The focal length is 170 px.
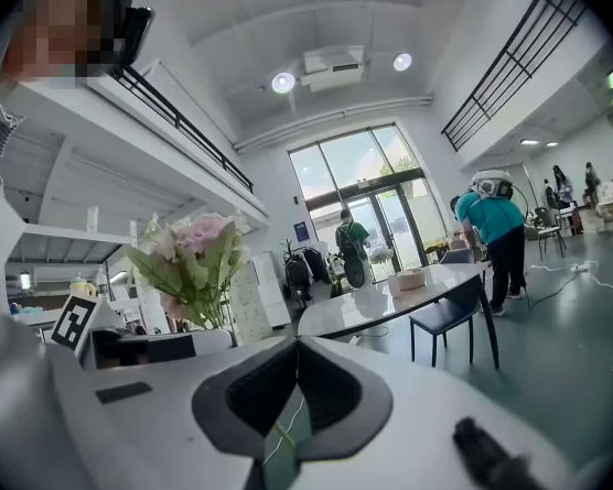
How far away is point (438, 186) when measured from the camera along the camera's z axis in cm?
390.9

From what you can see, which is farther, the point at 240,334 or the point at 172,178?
the point at 240,334

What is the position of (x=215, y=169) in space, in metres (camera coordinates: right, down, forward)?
(-1.301, -1.120, 2.125)

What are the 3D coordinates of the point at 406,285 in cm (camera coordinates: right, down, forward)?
(60.4, 23.9, 91.1)

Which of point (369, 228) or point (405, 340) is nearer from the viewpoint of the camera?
point (405, 340)

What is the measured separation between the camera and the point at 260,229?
167.16 inches

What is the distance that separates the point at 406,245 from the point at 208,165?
15.311 feet

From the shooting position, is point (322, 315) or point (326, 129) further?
point (326, 129)

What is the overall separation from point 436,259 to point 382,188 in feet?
7.85

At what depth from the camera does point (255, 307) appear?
143.01 inches

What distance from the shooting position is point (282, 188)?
14.342 feet

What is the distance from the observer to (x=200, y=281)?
15.9 centimetres

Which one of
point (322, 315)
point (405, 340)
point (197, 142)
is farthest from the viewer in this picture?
point (197, 142)

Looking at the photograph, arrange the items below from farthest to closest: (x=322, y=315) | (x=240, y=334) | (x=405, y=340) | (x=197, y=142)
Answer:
(x=240, y=334) → (x=197, y=142) → (x=405, y=340) → (x=322, y=315)

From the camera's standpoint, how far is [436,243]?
3.99 m

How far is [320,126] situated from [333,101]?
0.93m

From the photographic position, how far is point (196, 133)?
2.28m

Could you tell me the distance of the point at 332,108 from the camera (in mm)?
4141

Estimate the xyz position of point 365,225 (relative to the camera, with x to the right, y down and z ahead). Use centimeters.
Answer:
(156.6, -53.5, 431.7)

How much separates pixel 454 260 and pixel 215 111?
500.9 centimetres

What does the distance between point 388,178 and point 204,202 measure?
4562 mm

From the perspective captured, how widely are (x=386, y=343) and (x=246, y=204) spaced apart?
10.602ft

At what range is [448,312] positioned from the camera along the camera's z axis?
0.95m
